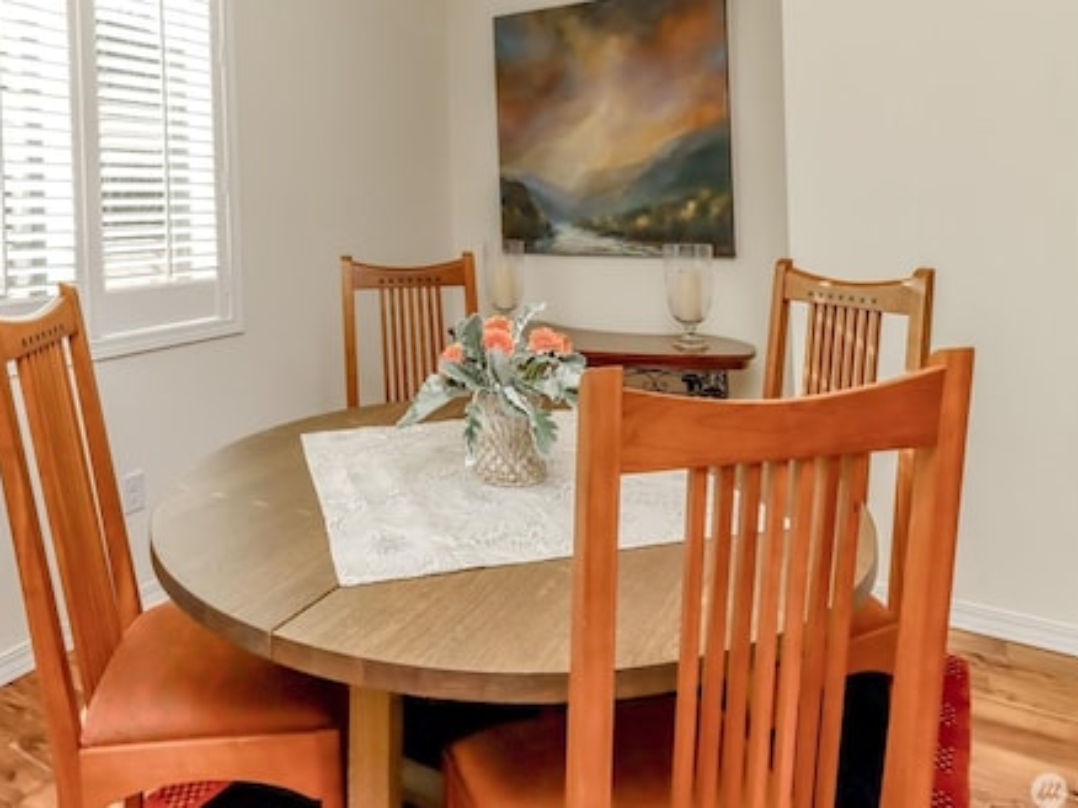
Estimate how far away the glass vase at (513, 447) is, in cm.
145.5
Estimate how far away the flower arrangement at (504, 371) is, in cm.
144.8
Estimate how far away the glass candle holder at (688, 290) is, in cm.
319.7
